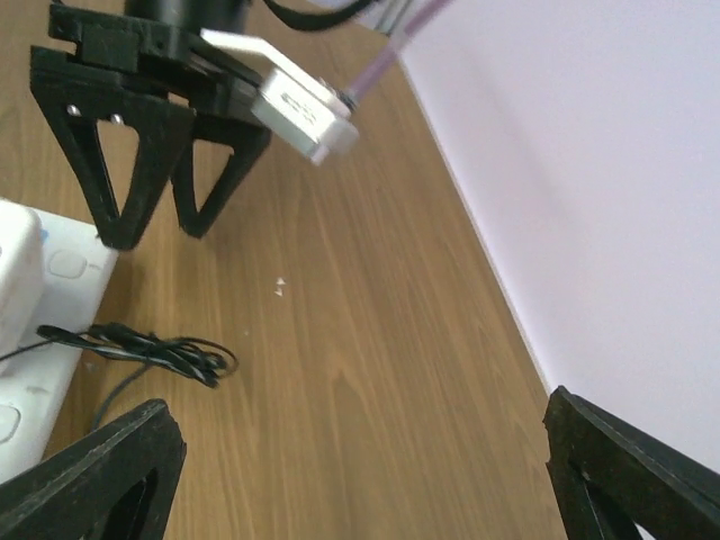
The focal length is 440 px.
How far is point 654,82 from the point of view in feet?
1.231

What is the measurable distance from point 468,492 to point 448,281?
0.636 feet

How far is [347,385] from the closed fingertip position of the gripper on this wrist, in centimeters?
22.9

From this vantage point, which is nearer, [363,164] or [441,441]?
[441,441]

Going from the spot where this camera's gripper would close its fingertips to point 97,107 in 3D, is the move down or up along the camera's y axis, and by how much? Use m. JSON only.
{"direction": "up", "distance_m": 0.101}

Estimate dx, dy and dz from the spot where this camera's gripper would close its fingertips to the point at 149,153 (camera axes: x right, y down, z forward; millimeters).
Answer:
(-91, -83, 89)

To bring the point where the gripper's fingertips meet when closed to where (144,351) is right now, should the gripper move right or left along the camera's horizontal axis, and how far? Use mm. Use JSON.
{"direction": "left", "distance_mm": 107}

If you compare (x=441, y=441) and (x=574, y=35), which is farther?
(x=574, y=35)

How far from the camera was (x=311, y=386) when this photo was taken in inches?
11.97

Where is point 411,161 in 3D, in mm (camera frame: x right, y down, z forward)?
(59, -132, 525)

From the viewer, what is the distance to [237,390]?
276mm

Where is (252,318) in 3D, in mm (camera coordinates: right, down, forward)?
(-76, 33, 308)

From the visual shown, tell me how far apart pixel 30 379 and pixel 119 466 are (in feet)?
0.553

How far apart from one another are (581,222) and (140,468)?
1.438ft

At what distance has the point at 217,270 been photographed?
314 mm

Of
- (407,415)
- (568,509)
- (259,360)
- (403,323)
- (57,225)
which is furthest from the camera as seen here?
(403,323)

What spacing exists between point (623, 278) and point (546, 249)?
8.5 centimetres

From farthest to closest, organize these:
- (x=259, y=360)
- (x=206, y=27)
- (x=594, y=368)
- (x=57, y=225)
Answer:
(x=594, y=368) → (x=259, y=360) → (x=57, y=225) → (x=206, y=27)

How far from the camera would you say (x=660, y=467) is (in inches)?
2.41

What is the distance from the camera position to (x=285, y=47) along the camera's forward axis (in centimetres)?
51.7

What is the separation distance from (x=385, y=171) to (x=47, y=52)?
35.0 centimetres

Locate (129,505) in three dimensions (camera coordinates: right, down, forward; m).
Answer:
(-0.043, 0.043, 0.080)

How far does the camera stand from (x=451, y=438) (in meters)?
0.342

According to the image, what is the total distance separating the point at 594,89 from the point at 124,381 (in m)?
0.463

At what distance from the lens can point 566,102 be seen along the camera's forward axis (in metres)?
0.444

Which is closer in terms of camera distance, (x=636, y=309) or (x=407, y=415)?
(x=407, y=415)

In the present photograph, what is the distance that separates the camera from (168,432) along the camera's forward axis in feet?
0.293
